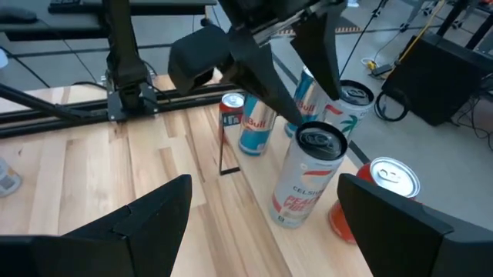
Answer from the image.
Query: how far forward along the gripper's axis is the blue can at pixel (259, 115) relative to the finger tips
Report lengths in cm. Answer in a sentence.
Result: The approach depth from the fingertips to the blue can at pixel (259, 115) is about 25 cm.
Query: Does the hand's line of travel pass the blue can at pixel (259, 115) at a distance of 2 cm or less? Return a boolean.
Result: false
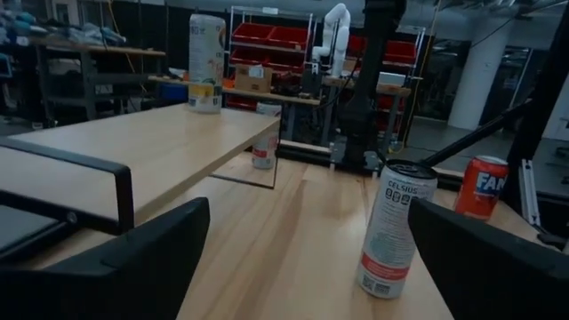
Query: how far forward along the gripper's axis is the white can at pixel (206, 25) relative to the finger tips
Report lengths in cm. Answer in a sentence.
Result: The approach depth from the fingertips to the white can at pixel (206, 25) is about 39 cm.
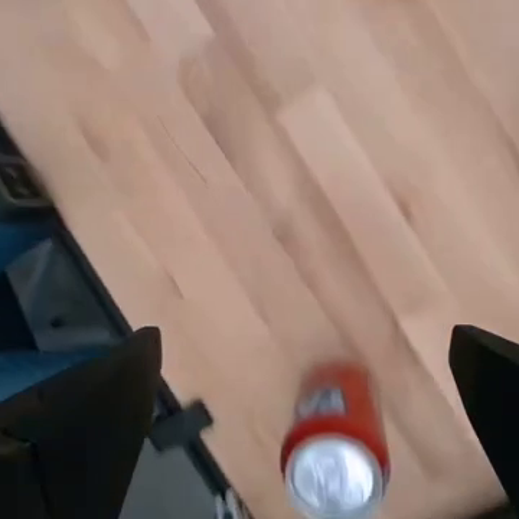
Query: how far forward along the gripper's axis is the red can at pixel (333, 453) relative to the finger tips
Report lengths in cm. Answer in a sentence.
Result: The approach depth from the fingertips to the red can at pixel (333, 453) is about 11 cm.
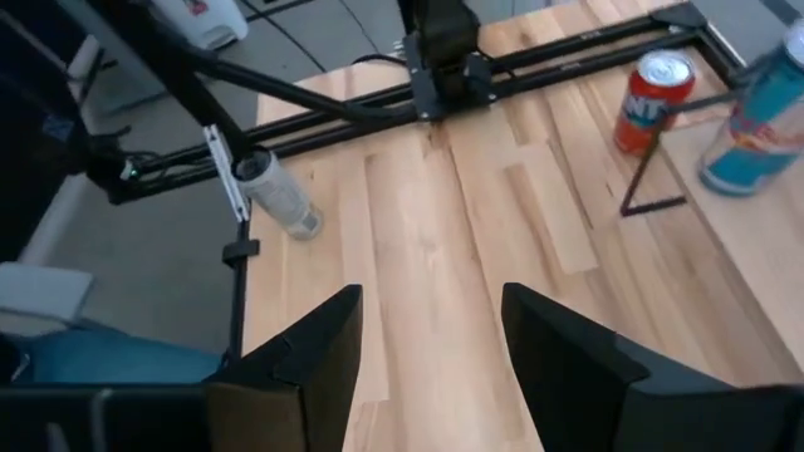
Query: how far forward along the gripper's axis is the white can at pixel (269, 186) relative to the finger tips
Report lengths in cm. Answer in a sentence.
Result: The approach depth from the fingertips to the white can at pixel (269, 186) is about 38 cm.
